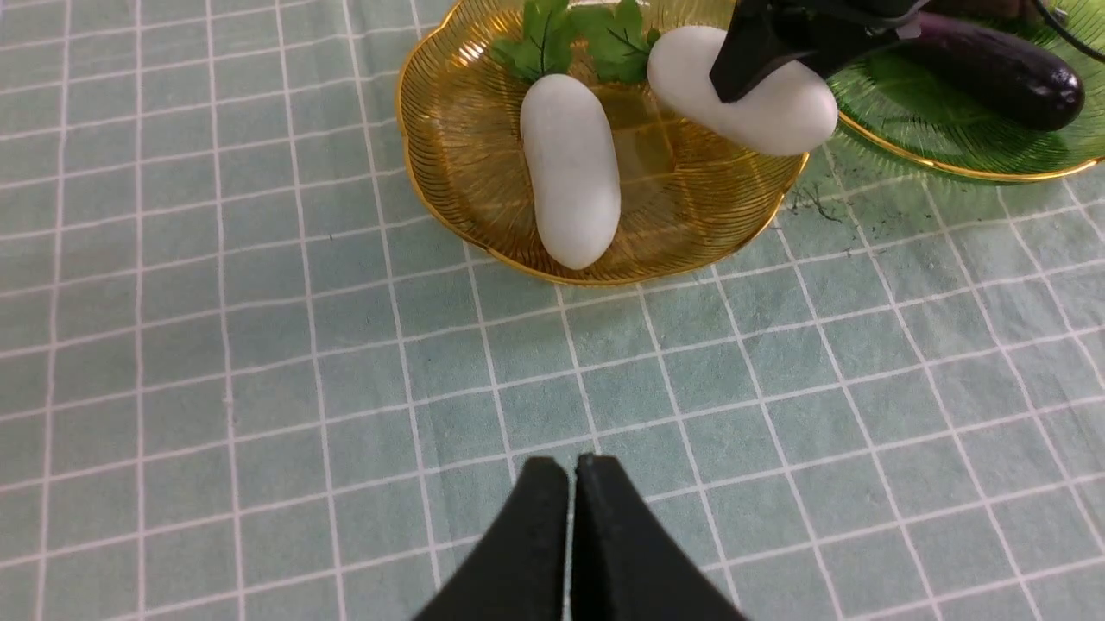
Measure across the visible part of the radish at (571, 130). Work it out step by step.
Physical span: about 5.1 cm
Edge pixels: (523, 143), (608, 121)
Span in the image = sqrt((608 - 523)^2 + (143 - 121)^2) = 88 px
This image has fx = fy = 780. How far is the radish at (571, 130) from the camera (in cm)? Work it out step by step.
Distance from the camera = focal length * physical span / span in the image = 780 * 5.1 / 88 = 45.2 cm
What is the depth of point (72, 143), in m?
0.503
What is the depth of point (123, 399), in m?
0.430
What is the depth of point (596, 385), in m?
0.435
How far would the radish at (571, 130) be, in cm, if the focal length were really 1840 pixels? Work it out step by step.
Distance from the camera = focal length * physical span / span in the image = 1840 * 5.1 / 88 = 106.6 cm
